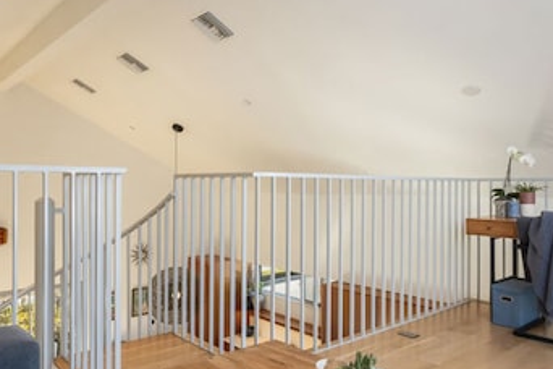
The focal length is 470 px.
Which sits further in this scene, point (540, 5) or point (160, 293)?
point (160, 293)

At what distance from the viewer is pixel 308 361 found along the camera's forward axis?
5.47ft

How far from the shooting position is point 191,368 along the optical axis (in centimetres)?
162

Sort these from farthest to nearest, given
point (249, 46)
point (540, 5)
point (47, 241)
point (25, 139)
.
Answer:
1. point (25, 139)
2. point (249, 46)
3. point (540, 5)
4. point (47, 241)

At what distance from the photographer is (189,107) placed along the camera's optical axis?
6.14 metres

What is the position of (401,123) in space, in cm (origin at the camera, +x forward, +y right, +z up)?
(463, 125, 60)

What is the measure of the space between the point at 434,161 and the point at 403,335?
2361 millimetres

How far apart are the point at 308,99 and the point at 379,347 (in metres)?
2.64

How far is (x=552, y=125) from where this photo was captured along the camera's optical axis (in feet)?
12.5

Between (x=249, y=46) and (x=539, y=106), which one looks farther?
(x=249, y=46)

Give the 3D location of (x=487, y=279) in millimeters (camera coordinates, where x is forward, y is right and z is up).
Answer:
(4842, 2193, -977)

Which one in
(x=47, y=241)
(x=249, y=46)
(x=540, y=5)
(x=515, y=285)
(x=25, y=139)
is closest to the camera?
(x=47, y=241)

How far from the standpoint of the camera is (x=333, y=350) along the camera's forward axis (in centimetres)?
303

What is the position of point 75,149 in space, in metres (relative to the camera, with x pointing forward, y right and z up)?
(7.58, -3.13, 0.55)

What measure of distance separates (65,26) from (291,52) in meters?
2.06

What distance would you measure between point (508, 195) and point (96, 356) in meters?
2.98

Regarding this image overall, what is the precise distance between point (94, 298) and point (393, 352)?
178 cm

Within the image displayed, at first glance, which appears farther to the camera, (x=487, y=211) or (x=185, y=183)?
(x=487, y=211)

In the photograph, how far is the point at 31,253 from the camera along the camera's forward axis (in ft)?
23.0

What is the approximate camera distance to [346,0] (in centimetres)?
336

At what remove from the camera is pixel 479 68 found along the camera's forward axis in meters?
3.49

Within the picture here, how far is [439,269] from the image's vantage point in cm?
396

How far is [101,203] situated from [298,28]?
92.2 inches
